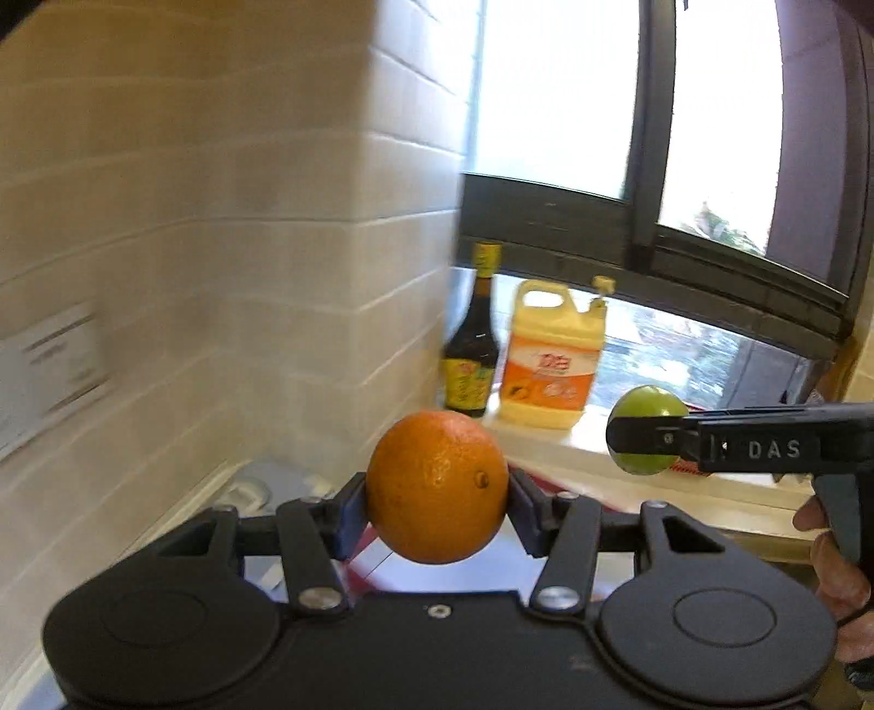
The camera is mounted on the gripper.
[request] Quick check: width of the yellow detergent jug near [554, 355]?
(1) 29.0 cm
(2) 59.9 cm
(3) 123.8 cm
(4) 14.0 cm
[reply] 4
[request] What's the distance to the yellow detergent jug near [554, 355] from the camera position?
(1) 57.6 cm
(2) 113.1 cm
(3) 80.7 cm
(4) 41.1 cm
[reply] 1
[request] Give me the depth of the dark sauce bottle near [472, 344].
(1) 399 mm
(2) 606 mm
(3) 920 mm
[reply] 2
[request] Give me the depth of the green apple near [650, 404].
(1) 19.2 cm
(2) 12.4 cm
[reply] 1
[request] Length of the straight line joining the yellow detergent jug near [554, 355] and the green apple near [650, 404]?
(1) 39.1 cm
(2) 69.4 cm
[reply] 1
